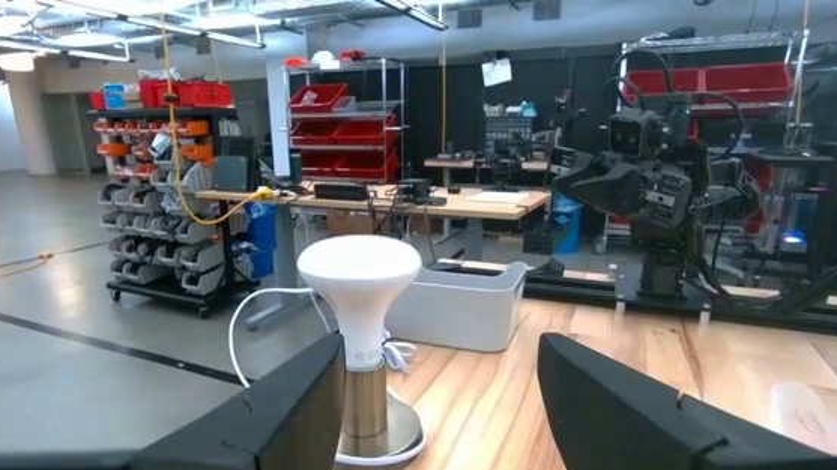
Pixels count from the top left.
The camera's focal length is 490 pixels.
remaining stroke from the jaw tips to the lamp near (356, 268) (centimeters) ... 23.2
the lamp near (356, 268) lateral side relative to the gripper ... left
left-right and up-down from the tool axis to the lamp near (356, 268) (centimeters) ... 4.3 left; 5.8 down
